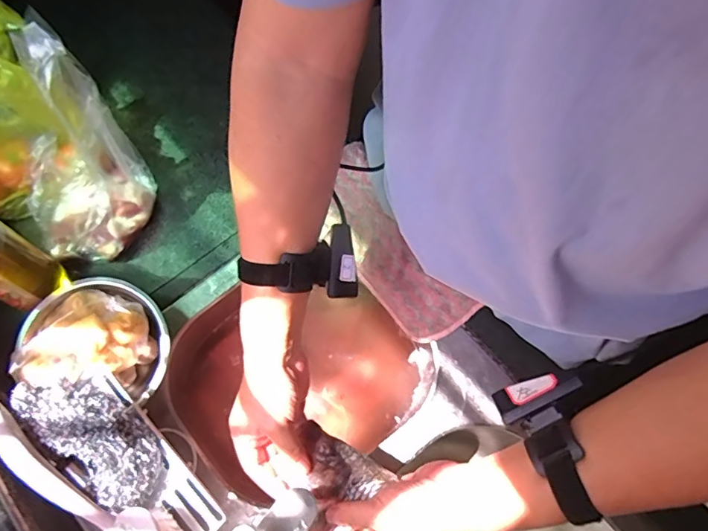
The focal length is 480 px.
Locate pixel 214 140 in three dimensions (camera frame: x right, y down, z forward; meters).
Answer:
(-0.200, -0.172, 0.683)

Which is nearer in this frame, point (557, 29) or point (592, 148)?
point (557, 29)

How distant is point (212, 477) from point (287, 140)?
38.0cm

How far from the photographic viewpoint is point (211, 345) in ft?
2.115

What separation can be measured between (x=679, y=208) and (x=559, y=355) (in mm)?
315

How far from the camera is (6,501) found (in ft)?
1.168

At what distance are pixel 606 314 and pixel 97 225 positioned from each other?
546 millimetres

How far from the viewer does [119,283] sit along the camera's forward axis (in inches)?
21.24

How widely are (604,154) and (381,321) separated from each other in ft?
1.439

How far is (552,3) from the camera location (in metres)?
0.242

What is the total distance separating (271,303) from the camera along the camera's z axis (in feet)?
1.389

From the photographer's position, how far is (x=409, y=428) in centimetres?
54.3

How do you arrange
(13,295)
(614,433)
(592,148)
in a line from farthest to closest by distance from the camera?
(13,295) > (614,433) > (592,148)

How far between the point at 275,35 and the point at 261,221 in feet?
0.440

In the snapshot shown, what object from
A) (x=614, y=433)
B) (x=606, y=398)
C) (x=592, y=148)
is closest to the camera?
(x=592, y=148)

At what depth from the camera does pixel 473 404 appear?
55.4cm

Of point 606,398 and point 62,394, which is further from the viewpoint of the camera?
point 62,394

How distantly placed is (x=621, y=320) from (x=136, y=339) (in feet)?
1.524

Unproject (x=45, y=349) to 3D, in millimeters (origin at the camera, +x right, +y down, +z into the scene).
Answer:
(-329, 90, 477)

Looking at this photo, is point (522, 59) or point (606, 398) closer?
point (522, 59)

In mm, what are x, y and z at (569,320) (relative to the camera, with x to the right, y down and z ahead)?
(162, 44, 380)

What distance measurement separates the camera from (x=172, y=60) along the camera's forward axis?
74.0cm

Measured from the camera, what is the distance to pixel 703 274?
0.326 metres
